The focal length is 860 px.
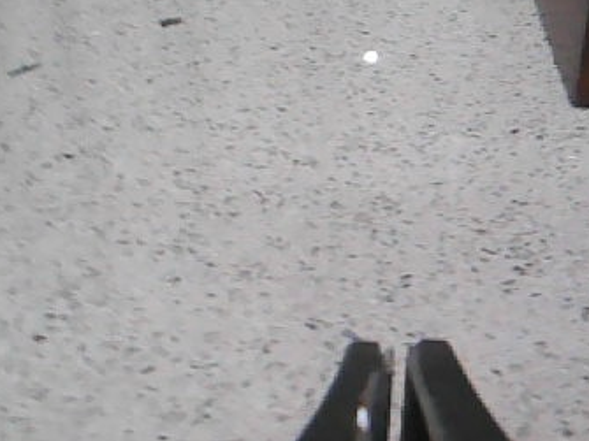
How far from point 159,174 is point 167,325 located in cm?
5.7

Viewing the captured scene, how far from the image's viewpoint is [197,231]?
0.22 m

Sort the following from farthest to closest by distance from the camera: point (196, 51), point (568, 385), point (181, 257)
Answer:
point (196, 51), point (181, 257), point (568, 385)

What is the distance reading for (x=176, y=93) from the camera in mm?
271

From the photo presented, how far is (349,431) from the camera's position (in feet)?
0.29

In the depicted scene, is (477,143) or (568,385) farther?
(477,143)

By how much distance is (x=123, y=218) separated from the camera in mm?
224

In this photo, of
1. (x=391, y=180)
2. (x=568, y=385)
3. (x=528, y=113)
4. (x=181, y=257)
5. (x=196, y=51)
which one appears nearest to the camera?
(x=568, y=385)

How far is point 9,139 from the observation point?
0.25 meters

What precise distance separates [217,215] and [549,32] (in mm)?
141

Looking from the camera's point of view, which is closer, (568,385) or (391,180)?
(568,385)

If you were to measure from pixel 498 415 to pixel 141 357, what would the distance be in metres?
0.07

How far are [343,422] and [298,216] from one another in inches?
5.21

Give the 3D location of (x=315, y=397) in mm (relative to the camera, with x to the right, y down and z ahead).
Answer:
(4, 35, 177)

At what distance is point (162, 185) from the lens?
23.4 centimetres

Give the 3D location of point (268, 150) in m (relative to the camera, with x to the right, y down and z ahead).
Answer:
(-0.007, -0.020, 0.245)

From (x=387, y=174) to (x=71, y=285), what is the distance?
0.276 feet

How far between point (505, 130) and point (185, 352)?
11.6 centimetres

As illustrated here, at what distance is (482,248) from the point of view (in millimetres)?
208

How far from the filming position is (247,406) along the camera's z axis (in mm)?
176

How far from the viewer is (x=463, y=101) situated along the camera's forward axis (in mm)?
262

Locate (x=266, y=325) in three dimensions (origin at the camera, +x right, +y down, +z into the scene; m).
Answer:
(-0.006, 0.023, 0.192)

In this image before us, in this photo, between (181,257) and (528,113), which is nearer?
(181,257)
